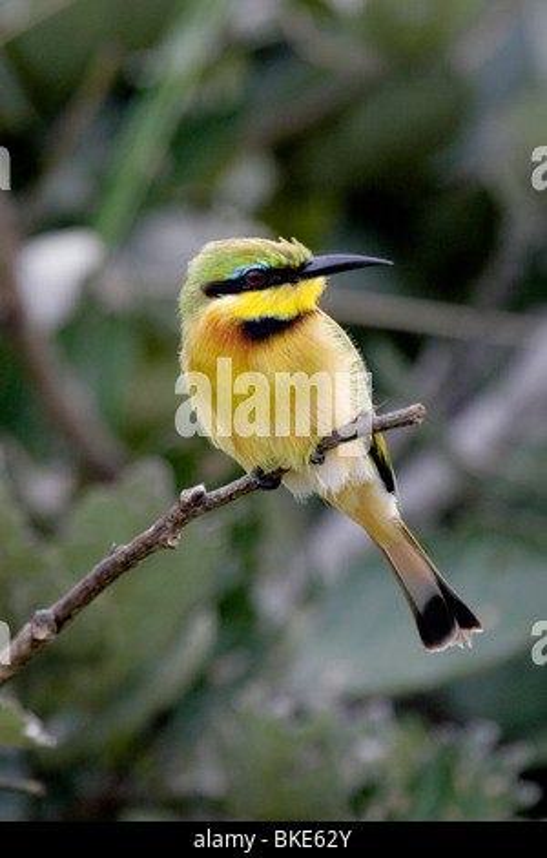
What is the depth value of the bird seen at [272, 387]?
566 millimetres.
